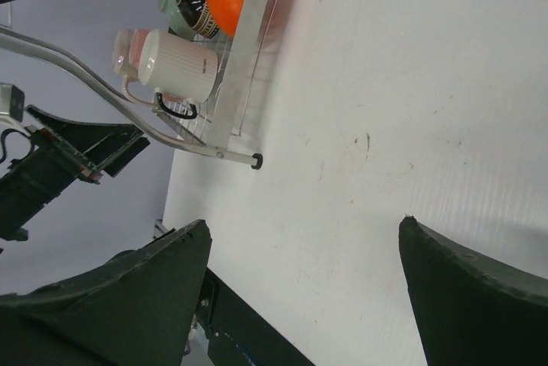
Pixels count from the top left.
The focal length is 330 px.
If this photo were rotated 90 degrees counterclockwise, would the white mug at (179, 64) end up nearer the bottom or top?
bottom
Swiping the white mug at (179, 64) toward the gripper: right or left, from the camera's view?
right
